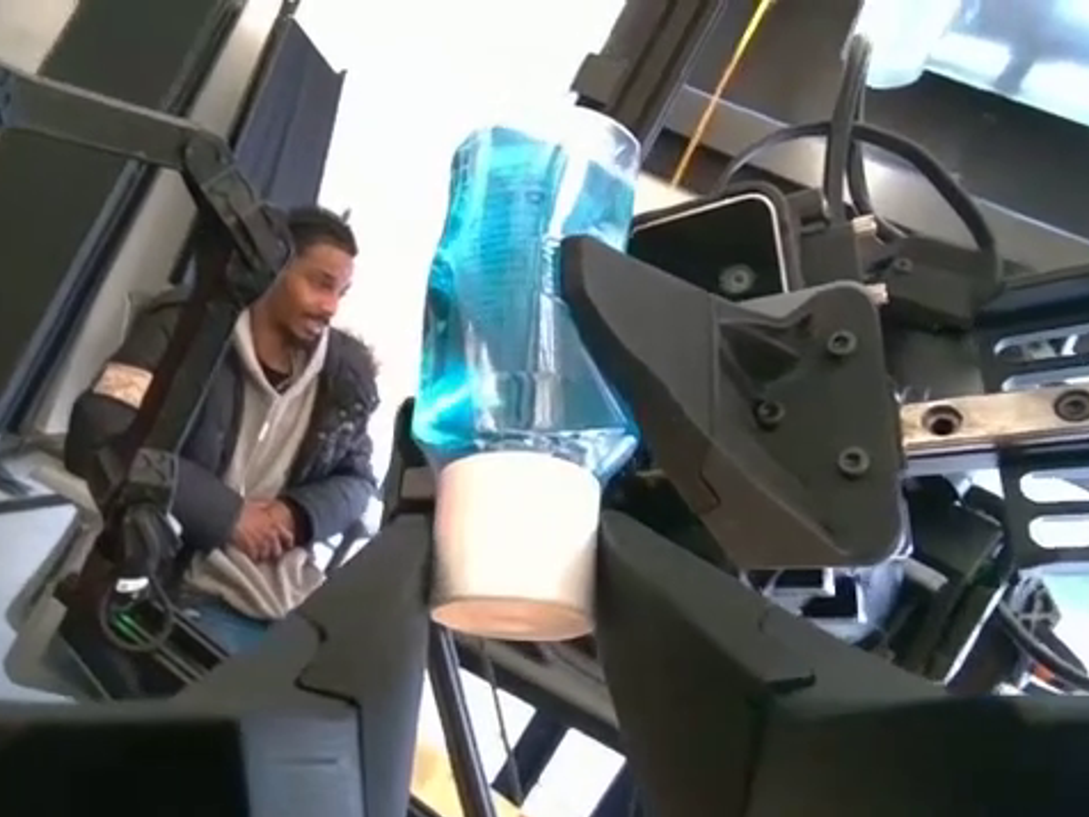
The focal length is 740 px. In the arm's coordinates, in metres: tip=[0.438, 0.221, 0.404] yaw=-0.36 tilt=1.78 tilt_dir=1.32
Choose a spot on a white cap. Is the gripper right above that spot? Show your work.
White cap: pixel (515, 522)
Spot straight below the gripper: (519, 536)
Offset right in the picture ≈ -0.005 m
Offset up in the picture ≈ -0.017 m
Picture right, in the arm's axes = (cos(yaw), sin(yaw)) = (cos(-0.36), sin(-0.36)) = (0.936, -0.352)
Picture up, in the arm's axes = (-sin(yaw), cos(yaw)) = (0.352, 0.936)
Move = offset right * picture right + offset up * picture up = -0.005 * (0.936, -0.352) + (-0.017) * (0.352, 0.936) = (-0.011, -0.014) m
Target = tip + move = (0.438, 0.221) + (-0.011, -0.014) = (0.427, 0.207) m
Distance to move = sqrt((-0.011)^2 + (-0.014)^2) = 0.018 m
Lined up (within 0.02 m)? 0.018 < 0.02, so yes
